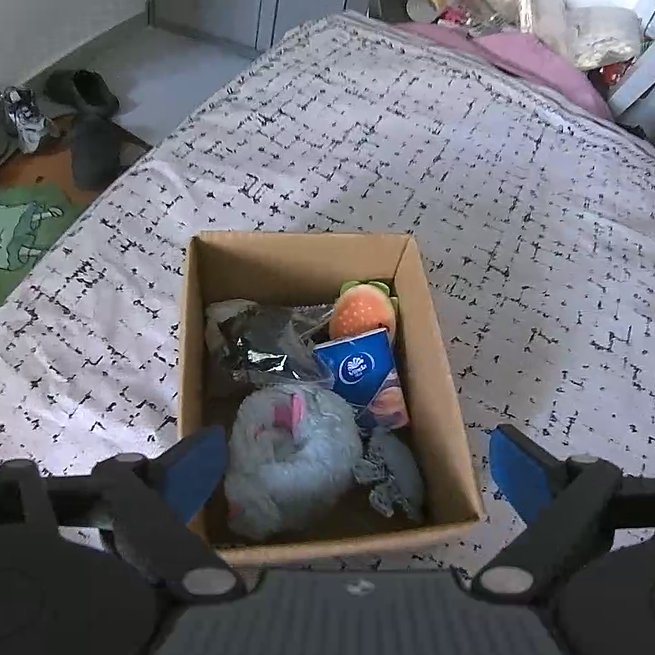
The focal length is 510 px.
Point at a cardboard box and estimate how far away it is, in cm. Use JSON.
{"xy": [267, 267], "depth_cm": 35.6}
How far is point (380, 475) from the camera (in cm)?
30.2
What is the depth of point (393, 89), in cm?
60.8
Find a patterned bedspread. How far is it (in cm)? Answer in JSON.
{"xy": [600, 288], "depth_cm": 47.2}
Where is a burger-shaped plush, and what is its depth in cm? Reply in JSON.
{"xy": [365, 307], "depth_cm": 36.9}
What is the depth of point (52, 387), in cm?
33.1
